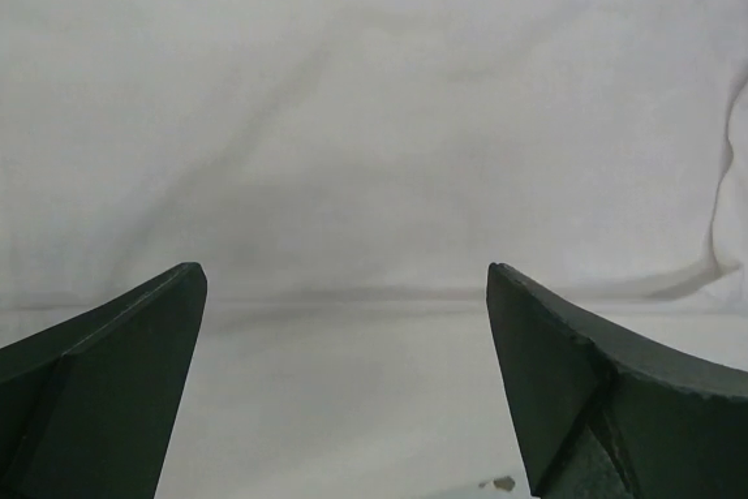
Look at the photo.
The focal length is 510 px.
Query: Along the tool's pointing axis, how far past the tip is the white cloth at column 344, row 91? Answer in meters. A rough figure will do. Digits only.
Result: 0.11
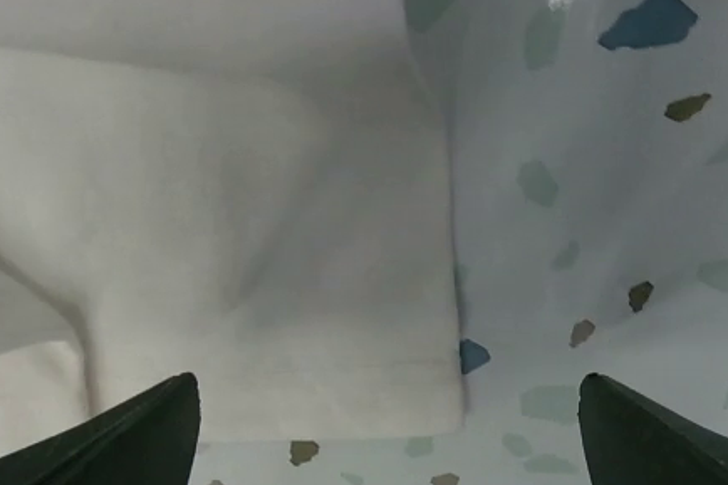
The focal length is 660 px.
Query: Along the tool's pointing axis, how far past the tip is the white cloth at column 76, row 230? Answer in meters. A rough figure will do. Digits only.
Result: 0.03
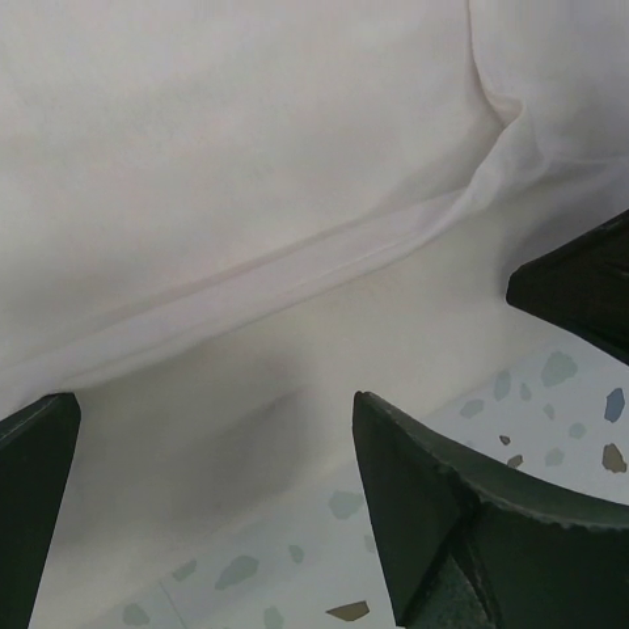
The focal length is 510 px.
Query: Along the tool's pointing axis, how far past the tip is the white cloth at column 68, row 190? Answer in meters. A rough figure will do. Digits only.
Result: 0.05
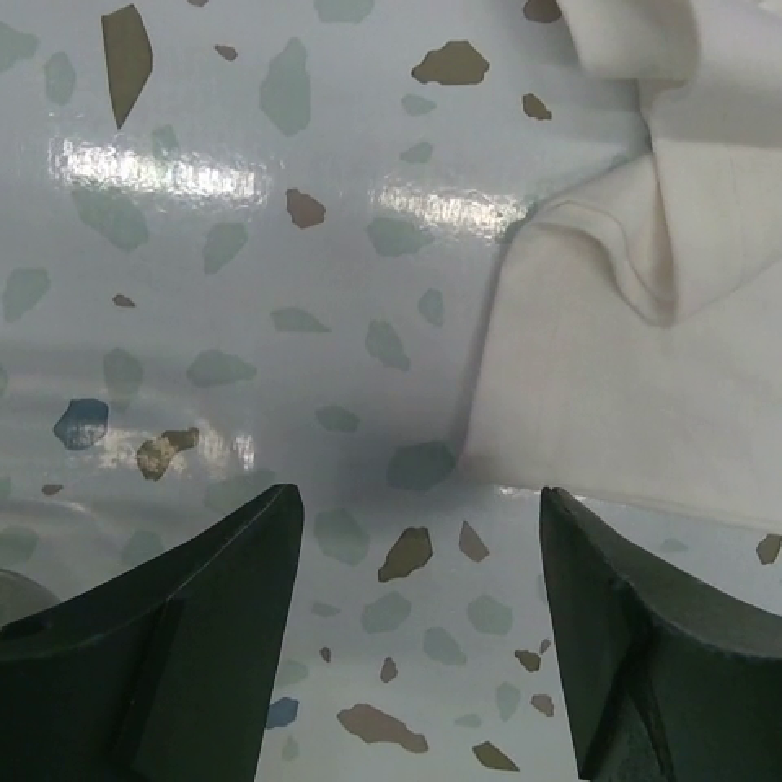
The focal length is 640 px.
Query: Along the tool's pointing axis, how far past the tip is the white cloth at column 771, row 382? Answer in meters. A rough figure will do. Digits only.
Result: 0.05
